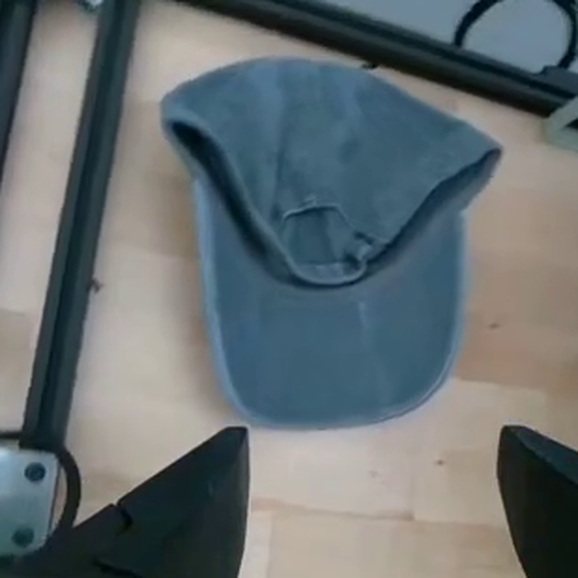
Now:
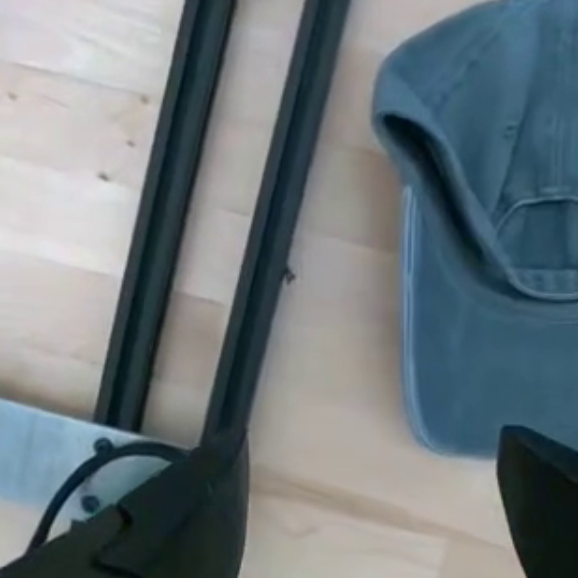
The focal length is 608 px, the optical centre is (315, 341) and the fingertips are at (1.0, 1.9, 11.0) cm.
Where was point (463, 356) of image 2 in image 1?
[264, 339]
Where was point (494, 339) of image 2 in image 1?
[287, 321]
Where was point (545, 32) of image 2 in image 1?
[287, 86]
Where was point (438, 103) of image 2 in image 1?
[218, 131]
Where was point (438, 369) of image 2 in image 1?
[244, 352]
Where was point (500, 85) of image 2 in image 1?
[259, 124]
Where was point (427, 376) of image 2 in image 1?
[235, 360]
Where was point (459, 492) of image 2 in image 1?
[276, 466]
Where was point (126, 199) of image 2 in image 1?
out of view
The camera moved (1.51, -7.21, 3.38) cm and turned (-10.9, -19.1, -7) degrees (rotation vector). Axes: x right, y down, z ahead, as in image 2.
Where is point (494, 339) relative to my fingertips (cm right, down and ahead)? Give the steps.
Match in image 1: (287, 321)
Lens distortion: small
Corrected for the turn = (287, 321) rotated by (10.9, 19.1, 7) degrees = (507, 208)
Disparity in y = 208 - 339 = -131 px
Pixels from centre = 208 - 341 = -133 px
Depth = (focal length × move down - pixels from centre × move ahead) / disparity = (608 × (-7.21) - (-133) × 3.38) / (-131) = (-4383.68 - (-449.54)) / (-131) = -3934.14 / (-131) = 30.0 cm
Right of the camera = (x - centre x) × depth / focal length = (494 - 315) × 30.0 / 608 = 8.8 cm
Down from the camera = (y - centre y) × depth / focal length = (339 - 341) × 30.0 / 608 = -0.1 cm
From the fingertips = (right, down, depth) - fingertips = (8.8, -0.1, 30.0) - (1.0, 1.9, 11.0) = (7.8, -2.0, 19.0) cm
Would closing now pinch that exact spot? no
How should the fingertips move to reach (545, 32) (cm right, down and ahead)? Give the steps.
Match in image 1: (287, 86)
Lens distortion: small
Corrected for the turn = (287, 86) rotated by (10.9, 19.1, 7) degrees = (549, -72)
Disparity in y = -72 - 32 = -104 px
Pixels from centre = -72 - 341 = -413 px
Depth = (focal length × move down - pixels from centre × move ahead) / disparity = (608 × (-7.21) - (-413) × 3.38) / (-104) = (-4383.68 - (-1395.94)) / (-104) = -2987.74 / (-104) = 28.7 cm
Right of the camera ≈ 11.0 cm
Down from the camera ≈ -14.7 cm
From the fingertips = (right, down, depth) - fingertips = (11.0, -14.7, 28.7) - (1.0, 1.9, 11.0) = (10.0, -16.6, 17.7) cm
Would closing now pinch that exact spot? no
